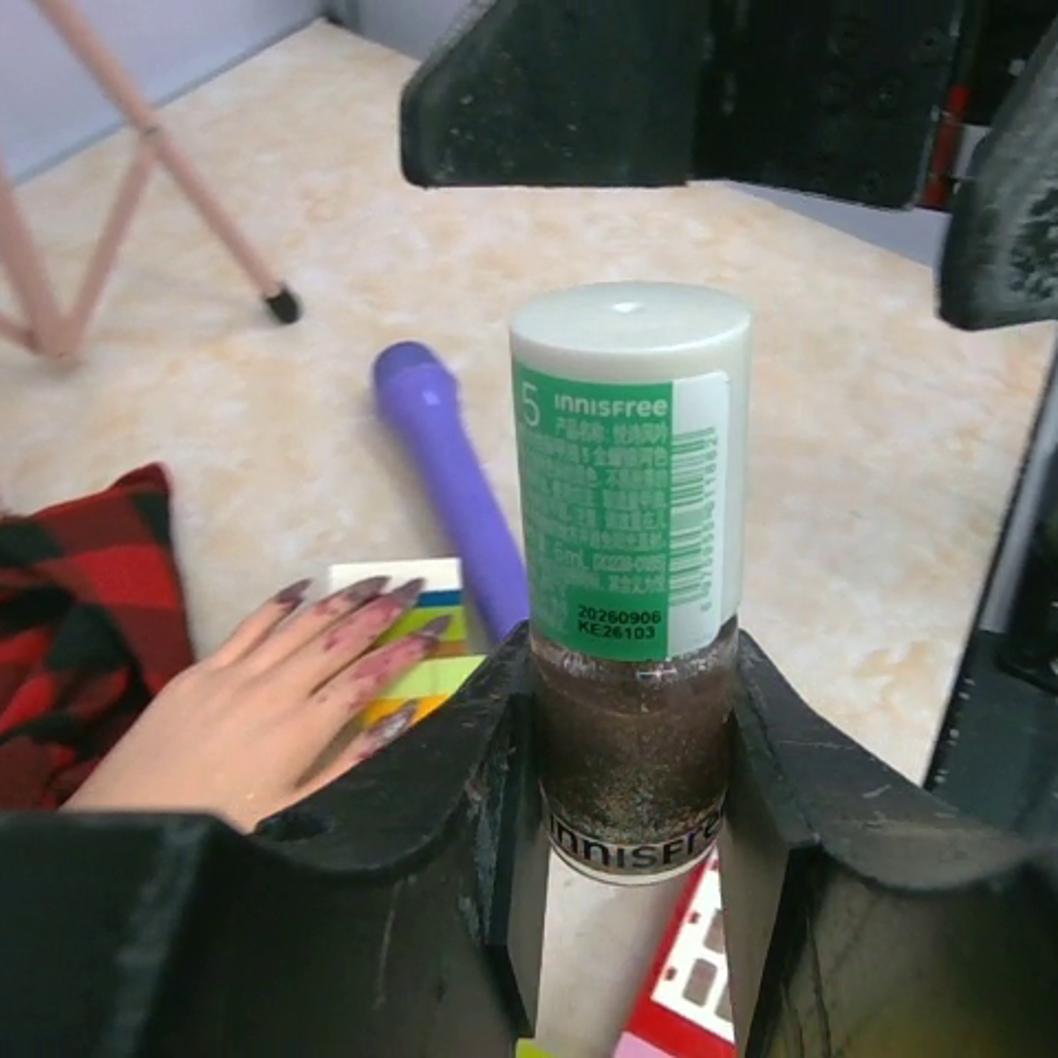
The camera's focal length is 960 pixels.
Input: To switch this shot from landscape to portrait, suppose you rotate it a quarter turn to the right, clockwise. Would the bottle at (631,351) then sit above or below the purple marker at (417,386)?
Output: Below
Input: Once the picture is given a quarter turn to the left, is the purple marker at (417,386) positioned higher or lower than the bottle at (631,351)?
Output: Lower
